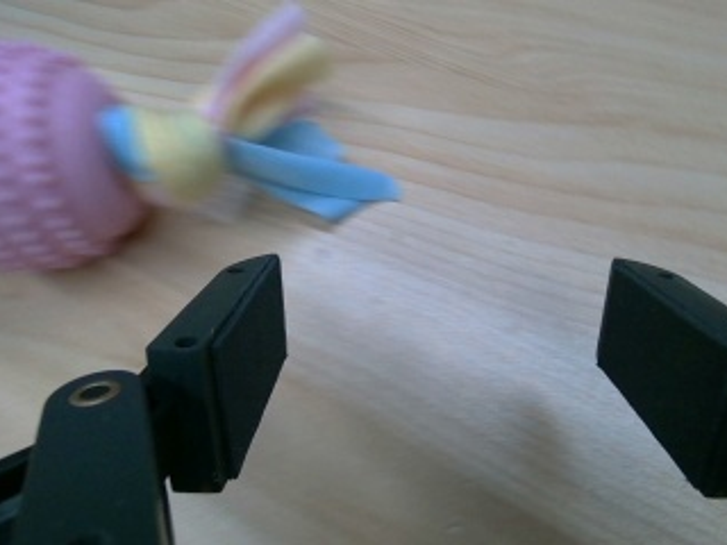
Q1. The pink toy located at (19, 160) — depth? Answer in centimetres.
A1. 11.2 cm

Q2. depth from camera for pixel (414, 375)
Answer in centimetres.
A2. 12.5 cm

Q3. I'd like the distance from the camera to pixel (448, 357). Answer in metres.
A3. 0.126 m

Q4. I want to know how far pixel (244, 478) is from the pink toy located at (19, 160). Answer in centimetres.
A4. 8.6 cm

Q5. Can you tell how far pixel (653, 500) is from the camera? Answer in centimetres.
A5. 10.6 cm

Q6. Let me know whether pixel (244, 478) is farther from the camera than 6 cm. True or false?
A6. true

